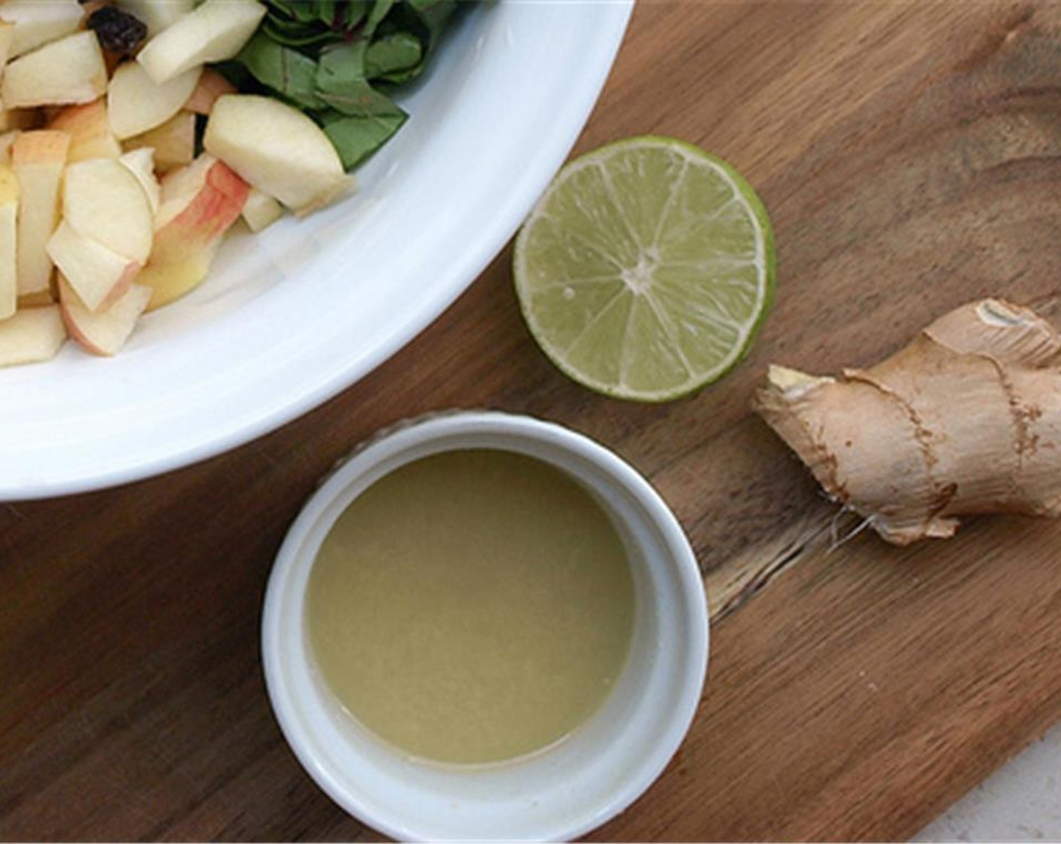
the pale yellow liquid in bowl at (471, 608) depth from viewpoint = 489 millimetres
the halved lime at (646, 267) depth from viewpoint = 488 millimetres
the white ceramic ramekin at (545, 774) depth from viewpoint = 492 millimetres
